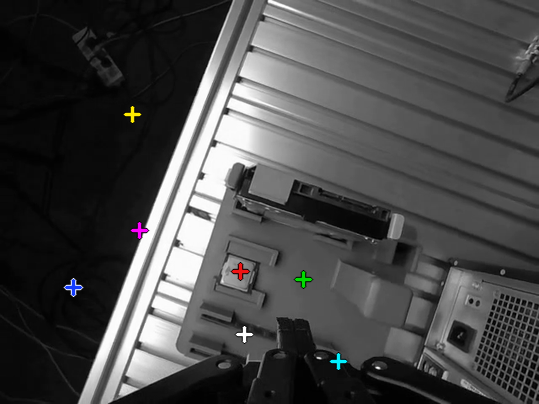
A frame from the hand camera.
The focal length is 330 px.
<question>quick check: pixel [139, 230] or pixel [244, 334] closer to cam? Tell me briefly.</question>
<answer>I'd say pixel [244, 334].</answer>
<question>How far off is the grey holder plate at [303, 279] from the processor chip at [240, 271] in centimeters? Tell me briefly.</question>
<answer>Straight line: 6.9 cm.</answer>
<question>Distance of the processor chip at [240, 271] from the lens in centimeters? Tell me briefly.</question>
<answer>Depth: 35.3 cm.</answer>
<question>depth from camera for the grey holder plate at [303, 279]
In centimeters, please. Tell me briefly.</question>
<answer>It's roughly 36.3 cm from the lens.</answer>
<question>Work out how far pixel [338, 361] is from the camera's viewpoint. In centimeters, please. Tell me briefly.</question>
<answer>The camera is 10.8 cm from pixel [338, 361].</answer>
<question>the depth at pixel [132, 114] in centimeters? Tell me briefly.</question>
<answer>About 117.8 cm.</answer>
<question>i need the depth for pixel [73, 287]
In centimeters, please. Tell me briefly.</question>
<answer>About 115.0 cm.</answer>
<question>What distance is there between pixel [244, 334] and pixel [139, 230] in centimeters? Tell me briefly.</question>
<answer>I get 90.6 cm.</answer>
